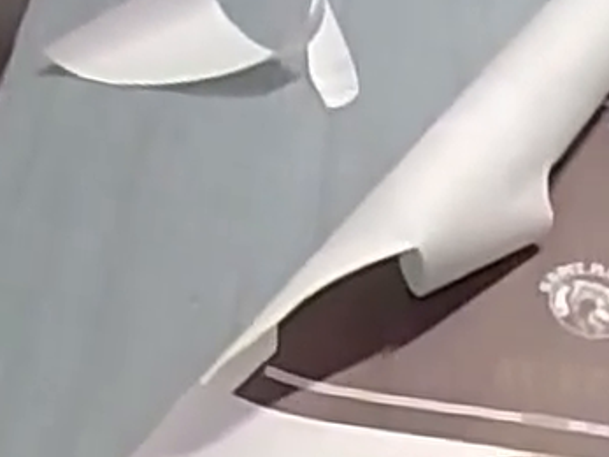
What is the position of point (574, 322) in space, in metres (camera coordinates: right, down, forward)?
(0.189, 0.066, 0.919)

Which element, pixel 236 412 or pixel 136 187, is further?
pixel 136 187

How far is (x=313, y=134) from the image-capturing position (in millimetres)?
1038

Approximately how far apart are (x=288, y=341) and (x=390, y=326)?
8.6 cm

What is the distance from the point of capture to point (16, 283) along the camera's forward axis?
96.3 cm

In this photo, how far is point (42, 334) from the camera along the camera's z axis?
0.953m

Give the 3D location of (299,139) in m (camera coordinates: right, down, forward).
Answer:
(-0.004, -0.072, 1.035)

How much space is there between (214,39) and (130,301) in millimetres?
248

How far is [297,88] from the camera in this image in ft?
3.461

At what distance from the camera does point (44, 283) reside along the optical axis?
0.963 m

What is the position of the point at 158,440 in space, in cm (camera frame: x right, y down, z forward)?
(-9.2, 13.3, 80.9)

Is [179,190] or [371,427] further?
[179,190]

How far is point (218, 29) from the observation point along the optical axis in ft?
3.504

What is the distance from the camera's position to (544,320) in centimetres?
92.0

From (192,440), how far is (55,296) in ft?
0.668

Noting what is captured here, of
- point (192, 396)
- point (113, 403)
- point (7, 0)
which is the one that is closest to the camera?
point (192, 396)

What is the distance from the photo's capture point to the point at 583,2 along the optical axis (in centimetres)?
102.8

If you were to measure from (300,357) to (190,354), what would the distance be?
116 millimetres

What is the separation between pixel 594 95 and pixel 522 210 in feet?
0.475

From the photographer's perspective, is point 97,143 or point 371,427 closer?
point 371,427

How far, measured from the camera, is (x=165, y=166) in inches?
39.82

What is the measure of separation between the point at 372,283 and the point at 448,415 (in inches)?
3.93

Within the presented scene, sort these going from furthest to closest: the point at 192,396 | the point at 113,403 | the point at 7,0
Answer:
the point at 7,0 → the point at 113,403 → the point at 192,396
